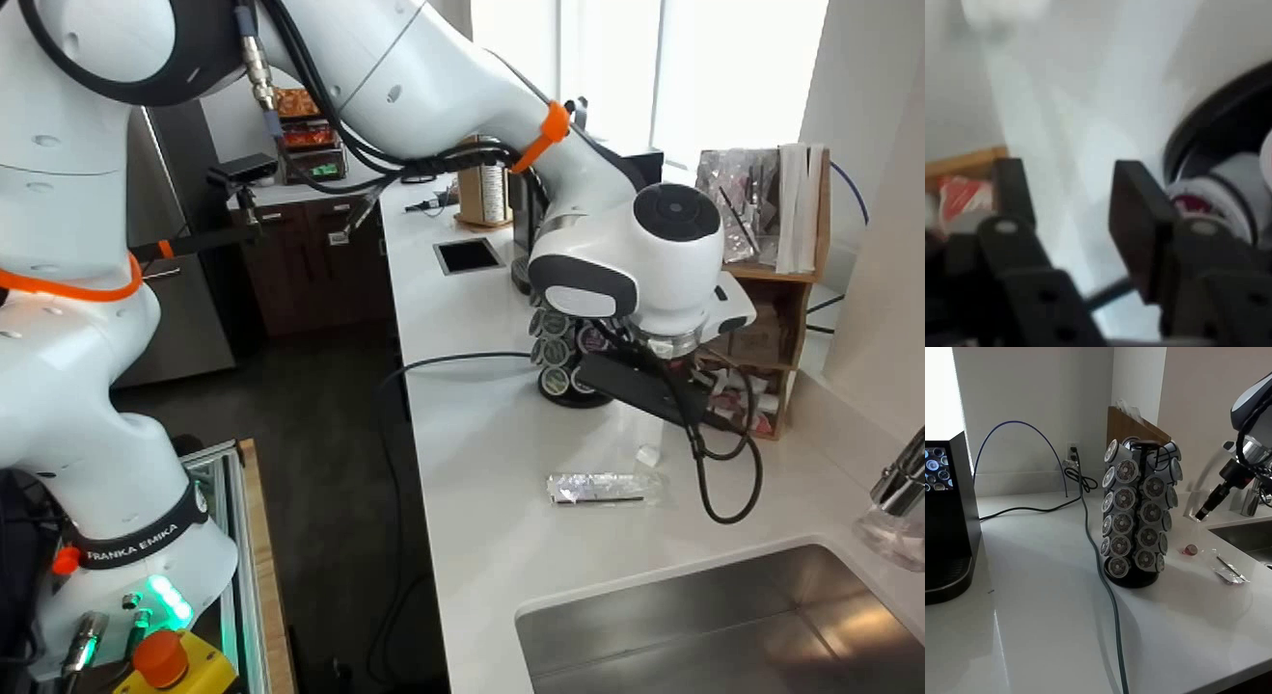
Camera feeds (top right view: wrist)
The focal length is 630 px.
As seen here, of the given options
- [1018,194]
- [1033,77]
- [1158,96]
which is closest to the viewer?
[1018,194]

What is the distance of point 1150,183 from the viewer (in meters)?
0.157

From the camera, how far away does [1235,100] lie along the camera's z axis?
0.336 meters

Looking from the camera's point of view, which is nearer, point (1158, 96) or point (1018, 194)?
point (1018, 194)

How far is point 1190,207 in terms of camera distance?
0.326 meters

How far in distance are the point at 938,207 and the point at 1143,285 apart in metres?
0.198

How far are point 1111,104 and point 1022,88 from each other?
0.051 meters

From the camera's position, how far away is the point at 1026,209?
13.7cm

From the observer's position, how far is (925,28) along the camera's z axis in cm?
25.7

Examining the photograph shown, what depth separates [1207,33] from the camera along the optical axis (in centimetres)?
31.0

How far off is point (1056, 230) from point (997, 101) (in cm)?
12.7

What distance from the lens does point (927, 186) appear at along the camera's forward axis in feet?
1.071

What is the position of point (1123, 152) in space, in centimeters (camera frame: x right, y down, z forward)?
(1.3, -1.2, 36.3)

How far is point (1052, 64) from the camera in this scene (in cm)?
29.6

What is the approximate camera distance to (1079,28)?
284 mm

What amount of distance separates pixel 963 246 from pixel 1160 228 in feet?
0.140

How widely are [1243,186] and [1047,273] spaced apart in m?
0.229

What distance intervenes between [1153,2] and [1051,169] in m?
0.115

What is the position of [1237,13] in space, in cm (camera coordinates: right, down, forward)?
(6.2, -7.4, 30.6)

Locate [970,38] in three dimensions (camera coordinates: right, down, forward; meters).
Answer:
(-0.056, -0.060, 0.269)

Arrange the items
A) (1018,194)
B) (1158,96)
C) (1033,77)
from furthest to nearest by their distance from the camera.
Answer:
(1158,96) > (1033,77) > (1018,194)
